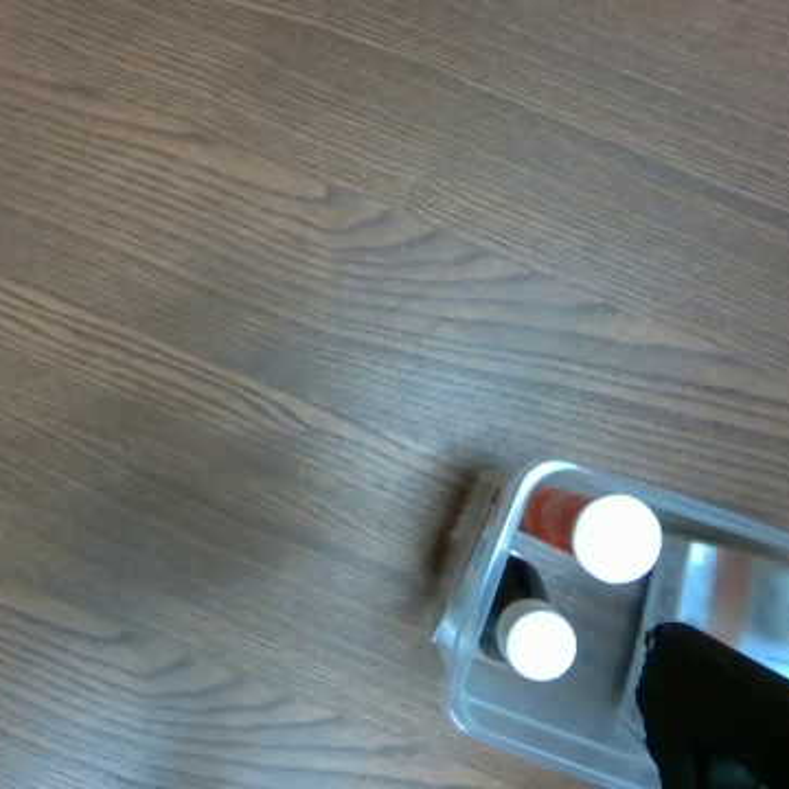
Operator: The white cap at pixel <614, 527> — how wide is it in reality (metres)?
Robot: 0.034 metres
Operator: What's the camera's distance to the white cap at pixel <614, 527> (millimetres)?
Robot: 277 millimetres
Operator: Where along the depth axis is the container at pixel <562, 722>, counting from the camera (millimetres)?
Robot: 415 millimetres
